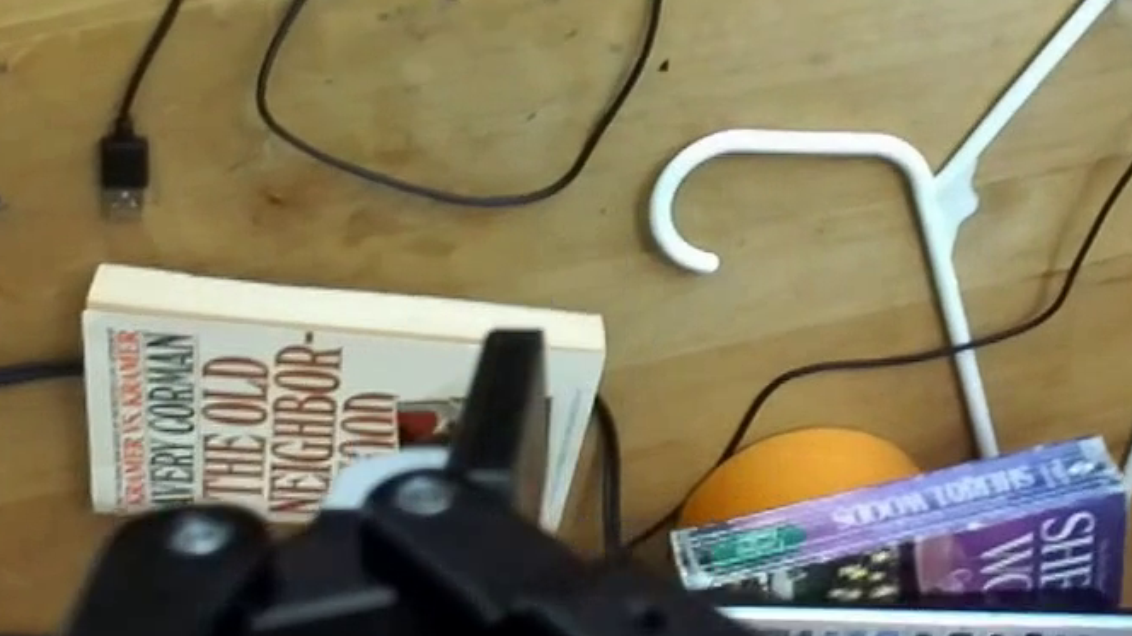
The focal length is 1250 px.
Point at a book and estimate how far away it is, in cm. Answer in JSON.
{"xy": [999, 527], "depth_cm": 46.0}
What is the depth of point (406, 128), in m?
0.434
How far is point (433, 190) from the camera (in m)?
0.447
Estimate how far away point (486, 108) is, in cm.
43.5
